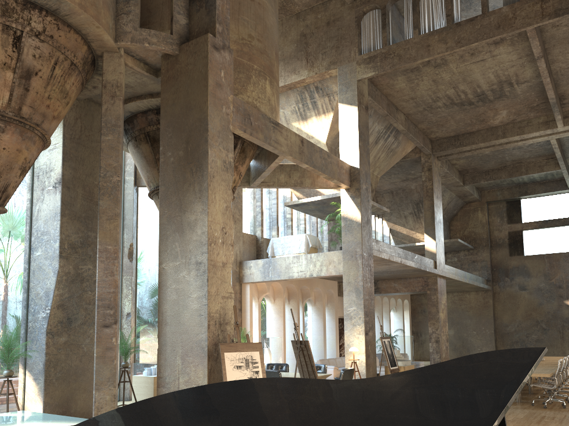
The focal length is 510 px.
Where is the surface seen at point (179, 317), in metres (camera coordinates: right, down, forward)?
(-1.64, 1.64, 7.84)

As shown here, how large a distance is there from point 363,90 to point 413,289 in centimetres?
878

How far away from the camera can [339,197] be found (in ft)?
56.4

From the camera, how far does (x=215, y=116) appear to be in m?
8.42

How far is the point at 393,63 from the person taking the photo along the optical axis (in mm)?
14457

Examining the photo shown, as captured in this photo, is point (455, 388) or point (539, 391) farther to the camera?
point (539, 391)

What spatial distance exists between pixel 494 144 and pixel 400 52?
7.70 m

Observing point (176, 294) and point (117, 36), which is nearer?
point (176, 294)

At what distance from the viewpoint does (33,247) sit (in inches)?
396

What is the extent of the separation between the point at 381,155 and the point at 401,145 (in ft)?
3.65

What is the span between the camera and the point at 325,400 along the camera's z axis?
1.25 m

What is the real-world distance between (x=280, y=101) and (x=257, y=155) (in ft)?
13.6

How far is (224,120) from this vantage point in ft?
28.2

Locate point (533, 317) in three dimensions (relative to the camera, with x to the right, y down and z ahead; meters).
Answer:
(13.05, 5.45, 26.07)

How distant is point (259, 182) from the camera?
1385 centimetres

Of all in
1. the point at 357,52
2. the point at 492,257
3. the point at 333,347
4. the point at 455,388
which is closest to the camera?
the point at 455,388

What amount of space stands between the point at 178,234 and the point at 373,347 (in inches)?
301

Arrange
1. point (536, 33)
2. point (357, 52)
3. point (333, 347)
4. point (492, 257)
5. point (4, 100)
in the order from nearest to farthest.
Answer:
point (4, 100) < point (536, 33) < point (357, 52) < point (333, 347) < point (492, 257)

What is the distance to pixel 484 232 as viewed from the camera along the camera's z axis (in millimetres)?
28074

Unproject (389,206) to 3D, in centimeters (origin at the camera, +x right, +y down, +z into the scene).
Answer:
(553, -34, 2694)

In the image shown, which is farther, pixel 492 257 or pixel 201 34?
pixel 492 257

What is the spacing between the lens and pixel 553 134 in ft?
63.2

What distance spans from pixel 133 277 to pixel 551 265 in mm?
21977
